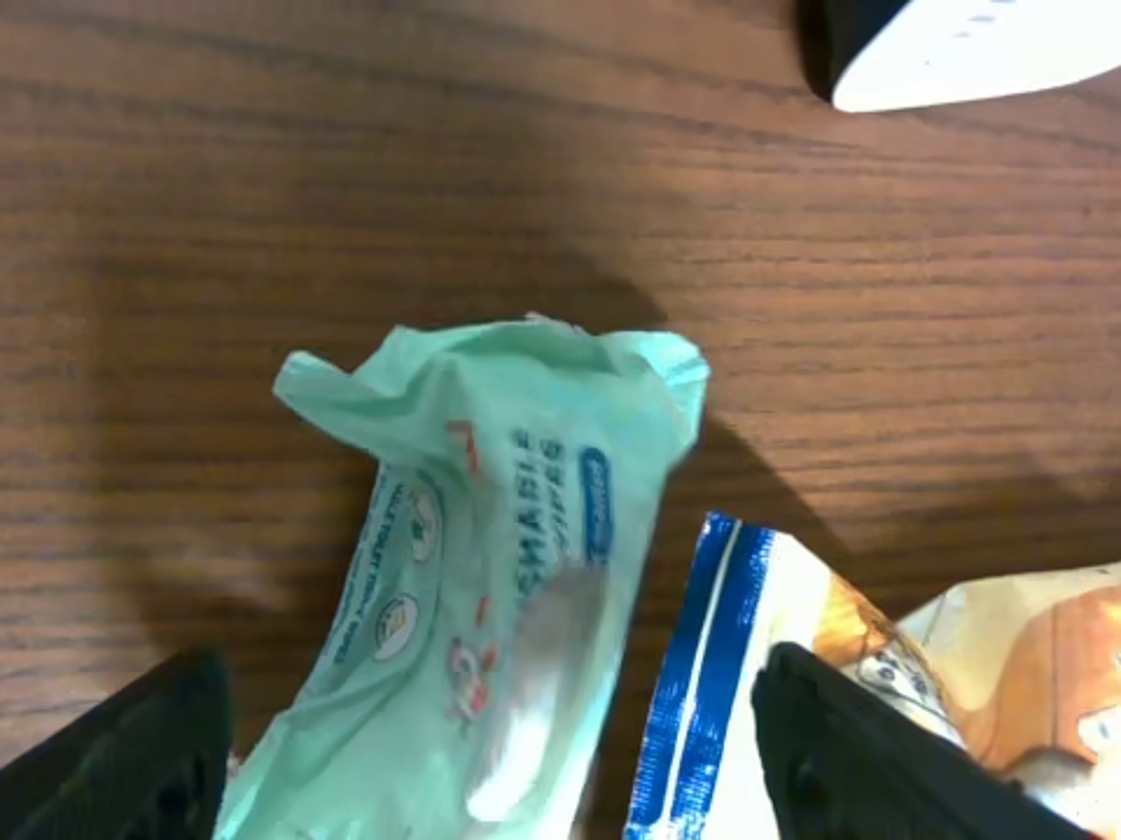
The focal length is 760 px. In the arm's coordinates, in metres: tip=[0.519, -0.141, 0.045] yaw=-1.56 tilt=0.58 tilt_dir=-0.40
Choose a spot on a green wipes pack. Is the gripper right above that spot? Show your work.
Green wipes pack: pixel (482, 561)
Spot straight below the gripper: (478, 687)
Error right in the picture ≈ 0.001 m
Error up in the picture ≈ 0.015 m
Picture right, in the arm's axes = (cos(yaw), sin(yaw)) = (cos(-1.56), sin(-1.56)) = (0.011, -1.000)
Picture up, in the arm's axes = (-sin(yaw), cos(yaw)) = (1.000, 0.011)
Move = error right · picture right + error up · picture up = 0.001 · (0.011, -1.000) + 0.015 · (1.000, 0.011) = (0.015, -0.001) m
Target = tip + move = (0.519, -0.141) + (0.015, -0.001) = (0.534, -0.142) m
Distance to move = √(0.015² + (-0.001)²) = 0.015 m
Lined up (within 0.02 m)? 0.015 < 0.02, so yes
